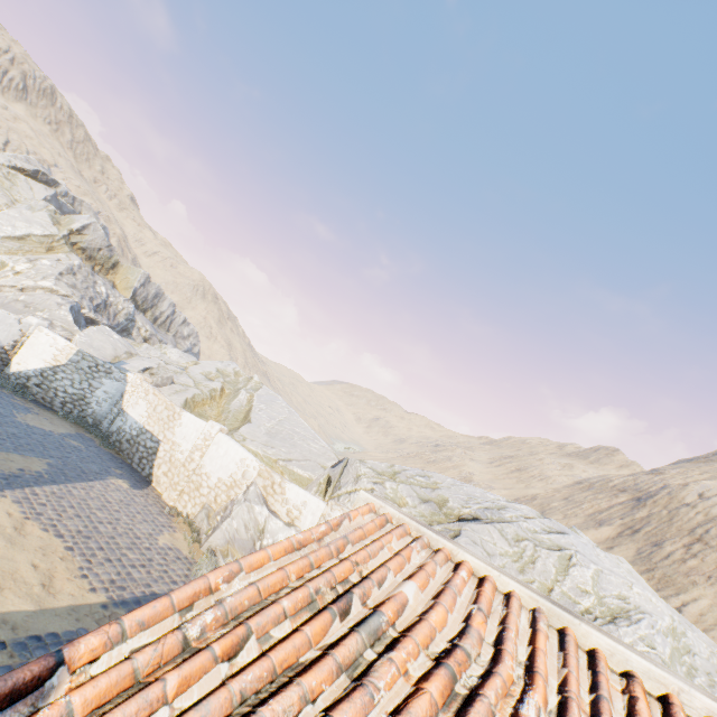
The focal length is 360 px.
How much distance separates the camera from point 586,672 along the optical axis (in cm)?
218

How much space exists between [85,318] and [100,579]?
2605cm

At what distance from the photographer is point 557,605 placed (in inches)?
104

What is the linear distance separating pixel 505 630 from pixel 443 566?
606 millimetres

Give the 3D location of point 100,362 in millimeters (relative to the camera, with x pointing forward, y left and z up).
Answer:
(17672, 12729, -193)

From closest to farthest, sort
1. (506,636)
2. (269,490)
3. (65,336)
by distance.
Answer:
(506,636)
(269,490)
(65,336)

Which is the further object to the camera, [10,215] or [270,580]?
[10,215]

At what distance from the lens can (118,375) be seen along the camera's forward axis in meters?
17.7

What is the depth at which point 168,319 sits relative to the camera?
42062 mm

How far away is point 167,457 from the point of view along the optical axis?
1446 centimetres

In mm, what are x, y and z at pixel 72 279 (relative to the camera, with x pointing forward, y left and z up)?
(27031, 21583, 5955)

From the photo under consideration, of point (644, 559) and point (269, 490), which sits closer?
point (269, 490)

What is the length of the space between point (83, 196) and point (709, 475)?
113416mm

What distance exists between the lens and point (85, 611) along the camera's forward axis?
6656 millimetres

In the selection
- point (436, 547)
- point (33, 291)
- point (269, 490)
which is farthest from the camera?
point (33, 291)

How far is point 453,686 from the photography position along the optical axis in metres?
1.77

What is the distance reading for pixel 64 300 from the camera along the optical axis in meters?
23.4

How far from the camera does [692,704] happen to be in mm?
2107

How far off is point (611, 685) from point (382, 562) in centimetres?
149

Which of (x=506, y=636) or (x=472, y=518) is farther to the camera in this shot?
(x=472, y=518)

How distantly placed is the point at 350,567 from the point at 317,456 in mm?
15197

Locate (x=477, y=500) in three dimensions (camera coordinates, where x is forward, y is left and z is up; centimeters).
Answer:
(1434, -477, -567)

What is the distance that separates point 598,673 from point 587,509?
5618 centimetres
